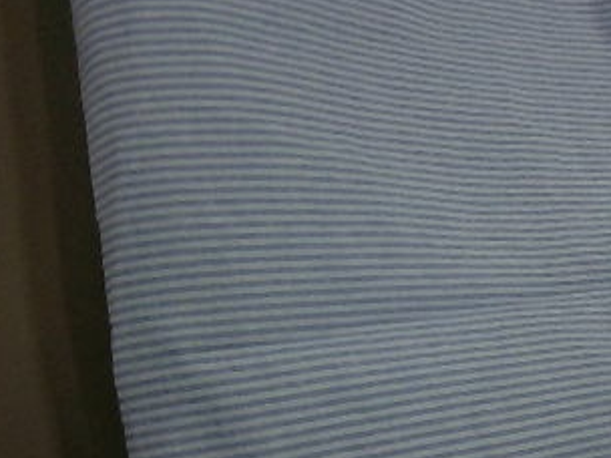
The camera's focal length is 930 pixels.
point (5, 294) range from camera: 19.9 cm
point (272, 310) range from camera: 20.7 cm
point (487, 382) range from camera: 21.9 cm
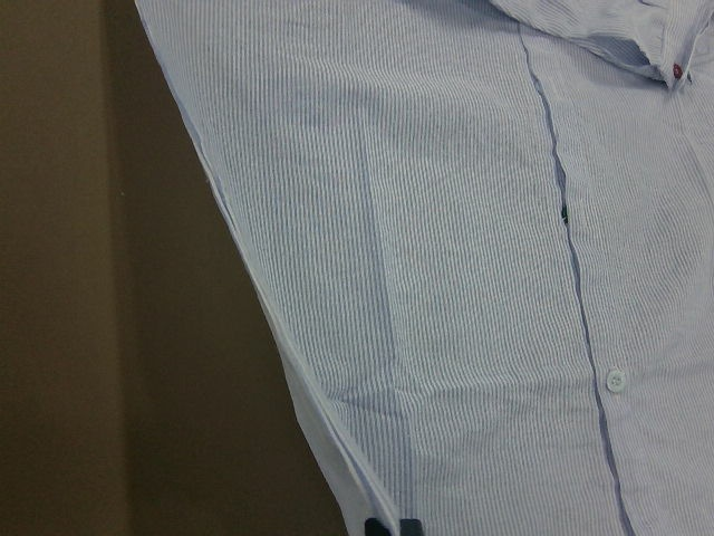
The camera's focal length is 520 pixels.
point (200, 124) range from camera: 27.0 cm
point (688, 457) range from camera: 30.9 cm
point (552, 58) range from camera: 37.0 cm
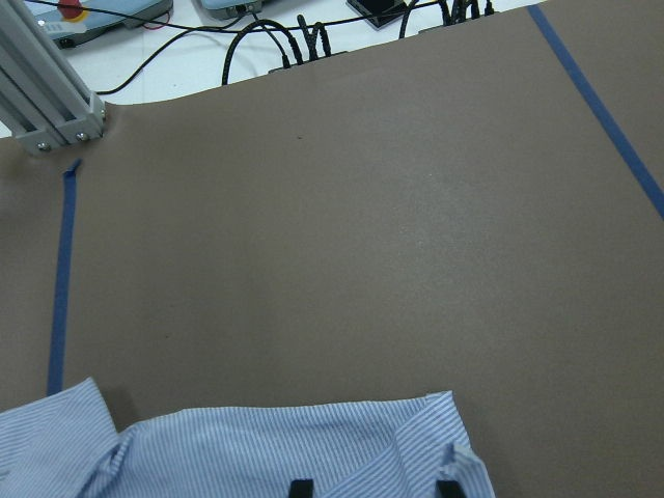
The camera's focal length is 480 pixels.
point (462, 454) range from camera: 23.6 cm
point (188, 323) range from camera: 30.9 cm
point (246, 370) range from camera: 28.8 cm
